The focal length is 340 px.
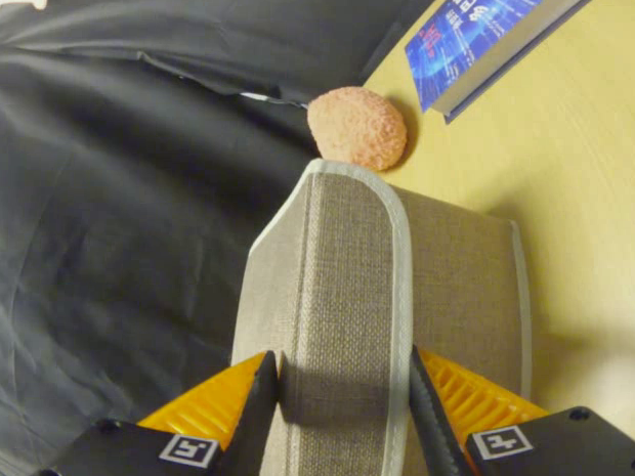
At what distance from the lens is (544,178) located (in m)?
0.206

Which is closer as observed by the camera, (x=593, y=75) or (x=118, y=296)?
(x=593, y=75)

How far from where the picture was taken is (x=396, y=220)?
0.484ft

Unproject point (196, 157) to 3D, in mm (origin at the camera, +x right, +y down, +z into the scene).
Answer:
(-268, -198, 680)

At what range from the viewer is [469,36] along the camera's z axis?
0.255 meters

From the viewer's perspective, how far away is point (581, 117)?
17.2cm

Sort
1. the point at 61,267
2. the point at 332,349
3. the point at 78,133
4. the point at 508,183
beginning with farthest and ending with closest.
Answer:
the point at 78,133, the point at 61,267, the point at 508,183, the point at 332,349

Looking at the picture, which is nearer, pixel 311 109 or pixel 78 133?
pixel 311 109

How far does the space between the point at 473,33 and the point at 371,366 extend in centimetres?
34.7

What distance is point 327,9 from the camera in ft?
1.665

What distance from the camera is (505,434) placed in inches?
2.44

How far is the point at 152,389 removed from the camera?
50.7cm

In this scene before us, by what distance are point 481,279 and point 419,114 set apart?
294mm

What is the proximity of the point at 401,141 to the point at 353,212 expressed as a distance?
0.273 meters

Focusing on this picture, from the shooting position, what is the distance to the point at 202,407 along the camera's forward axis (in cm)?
9.4

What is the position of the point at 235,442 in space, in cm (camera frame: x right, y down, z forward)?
(-2.5, 6.7, 7.7)

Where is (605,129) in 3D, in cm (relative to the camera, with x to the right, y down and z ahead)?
(19.4, -8.3, 15.2)

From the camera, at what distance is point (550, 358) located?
6.89 inches

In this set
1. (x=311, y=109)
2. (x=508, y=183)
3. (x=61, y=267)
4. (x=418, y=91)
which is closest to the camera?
(x=508, y=183)

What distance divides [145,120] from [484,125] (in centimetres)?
69.5

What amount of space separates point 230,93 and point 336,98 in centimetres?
41.9

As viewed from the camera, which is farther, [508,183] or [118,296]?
[118,296]

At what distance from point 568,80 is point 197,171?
66.8 cm
